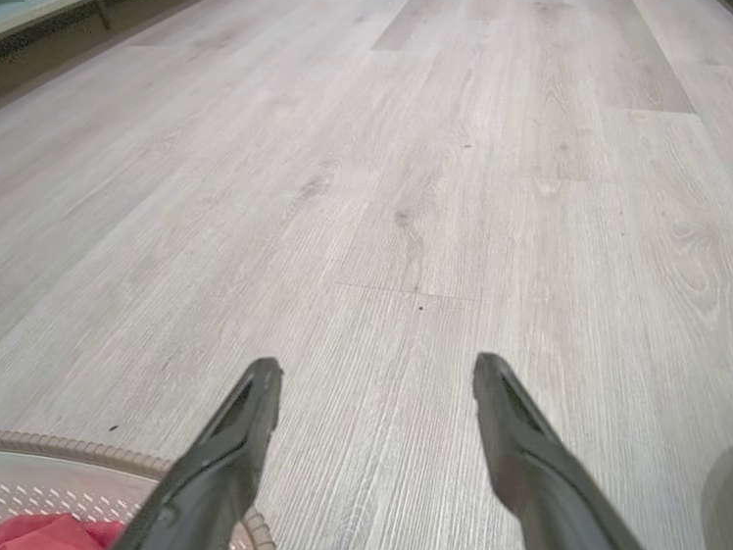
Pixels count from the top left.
how about pixel <343, 525>, is it farther than 0.21m from the camera
Write 1 for yes and 0 for no.
1
Depth estimate for pixel <117, 295>, please. Reply in plain English.
About 0.645m from the camera.
Along the optical axis, what's the offset from pixel <406, 222> to pixel <541, 31>? Reply in plain English.
About 0.694m.
Between pixel <617, 300> and pixel <115, 55>, how far is it? Reply in plain English.
I get 1.554m.
pixel <630, 385> or pixel <617, 300> nearer to camera
Reply in plain English.
The nearer one is pixel <630, 385>.
